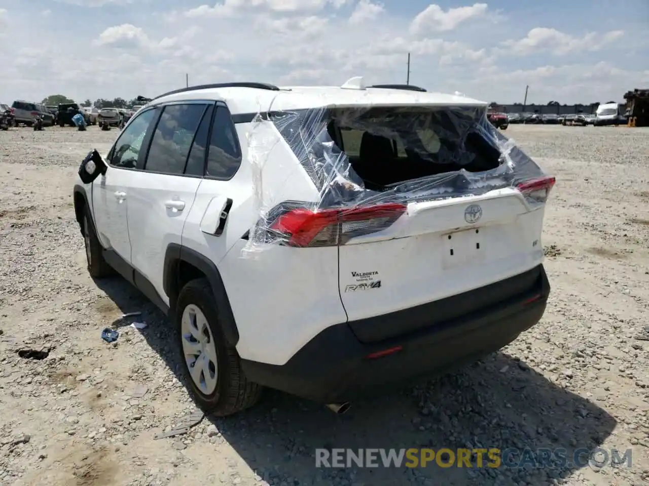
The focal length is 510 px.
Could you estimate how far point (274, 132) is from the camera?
2453mm

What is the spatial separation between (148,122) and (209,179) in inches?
56.4

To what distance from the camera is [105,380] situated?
346cm

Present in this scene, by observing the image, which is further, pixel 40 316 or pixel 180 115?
pixel 40 316

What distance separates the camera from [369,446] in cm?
277

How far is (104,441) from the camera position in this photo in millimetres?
2844

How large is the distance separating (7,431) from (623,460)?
3.42 metres

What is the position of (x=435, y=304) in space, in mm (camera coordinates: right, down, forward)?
(537, 295, 2443)

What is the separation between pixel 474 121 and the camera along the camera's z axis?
3176mm

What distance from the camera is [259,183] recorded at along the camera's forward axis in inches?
94.4

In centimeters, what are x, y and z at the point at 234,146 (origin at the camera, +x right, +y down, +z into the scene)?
(-49, -52, 273)

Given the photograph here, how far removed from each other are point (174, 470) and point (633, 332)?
3.54 meters

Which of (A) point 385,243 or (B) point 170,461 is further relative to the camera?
(B) point 170,461

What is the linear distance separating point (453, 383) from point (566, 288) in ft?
7.29

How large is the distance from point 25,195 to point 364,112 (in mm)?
9429

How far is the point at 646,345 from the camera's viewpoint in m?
3.83

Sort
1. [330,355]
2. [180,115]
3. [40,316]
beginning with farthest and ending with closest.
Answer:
[40,316], [180,115], [330,355]

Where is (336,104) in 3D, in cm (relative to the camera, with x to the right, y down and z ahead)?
(6, -67, 244)

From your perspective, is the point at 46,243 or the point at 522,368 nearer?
the point at 522,368

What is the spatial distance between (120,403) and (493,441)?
7.41 feet

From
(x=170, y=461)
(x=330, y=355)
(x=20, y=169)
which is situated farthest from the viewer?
(x=20, y=169)

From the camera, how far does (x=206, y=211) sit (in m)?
2.73

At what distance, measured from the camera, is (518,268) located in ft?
9.21
